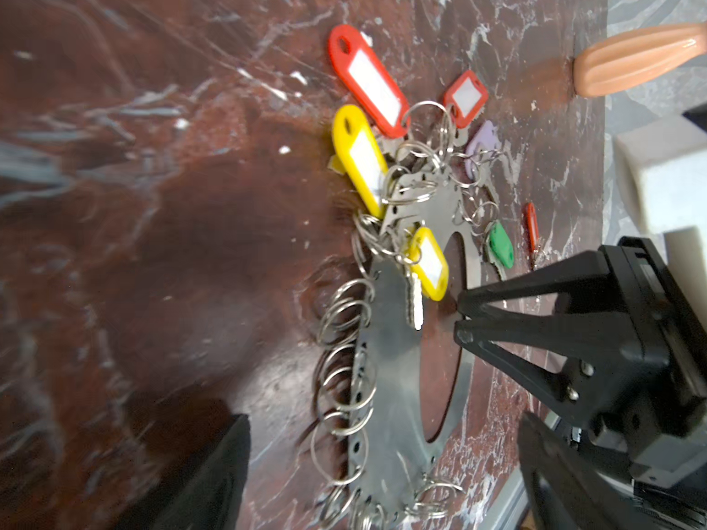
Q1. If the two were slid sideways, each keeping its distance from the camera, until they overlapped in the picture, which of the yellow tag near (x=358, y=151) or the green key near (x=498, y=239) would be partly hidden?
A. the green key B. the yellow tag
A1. A. the green key

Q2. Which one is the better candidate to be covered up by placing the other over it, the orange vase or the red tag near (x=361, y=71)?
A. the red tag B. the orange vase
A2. A. the red tag

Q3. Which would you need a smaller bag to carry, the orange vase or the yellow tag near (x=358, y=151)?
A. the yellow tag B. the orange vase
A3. A. the yellow tag

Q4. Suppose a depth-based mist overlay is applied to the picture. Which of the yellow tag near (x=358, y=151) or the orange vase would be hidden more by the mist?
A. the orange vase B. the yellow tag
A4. A. the orange vase

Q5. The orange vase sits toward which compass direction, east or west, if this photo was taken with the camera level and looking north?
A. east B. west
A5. A. east

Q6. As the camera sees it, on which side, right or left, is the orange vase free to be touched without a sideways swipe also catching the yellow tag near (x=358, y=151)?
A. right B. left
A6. A. right

